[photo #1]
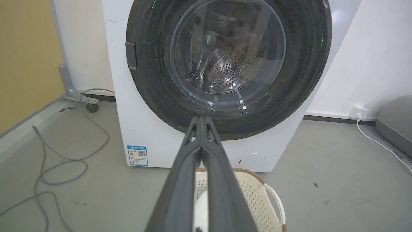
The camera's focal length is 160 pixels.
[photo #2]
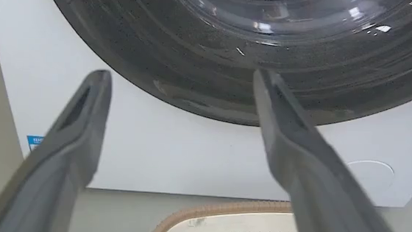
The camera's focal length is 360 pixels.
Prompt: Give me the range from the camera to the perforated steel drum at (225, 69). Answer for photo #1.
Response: Around 48.1 centimetres.

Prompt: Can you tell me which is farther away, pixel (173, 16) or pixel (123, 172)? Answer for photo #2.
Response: That's pixel (123, 172).

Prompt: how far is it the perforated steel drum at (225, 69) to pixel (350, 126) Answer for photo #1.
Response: 127.9 centimetres or so.

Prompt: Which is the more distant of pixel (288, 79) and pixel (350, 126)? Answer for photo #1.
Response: Pixel (350, 126) is the farther one.

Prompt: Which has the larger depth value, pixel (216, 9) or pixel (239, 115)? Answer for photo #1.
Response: Farther: pixel (239, 115)

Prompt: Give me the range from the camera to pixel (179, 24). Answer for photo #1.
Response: The camera is 38.0 centimetres from pixel (179, 24).

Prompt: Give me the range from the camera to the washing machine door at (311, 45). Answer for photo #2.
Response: I'd estimate 39.5 centimetres.

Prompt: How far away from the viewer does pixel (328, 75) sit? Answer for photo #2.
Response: Looks like 39.5 centimetres.

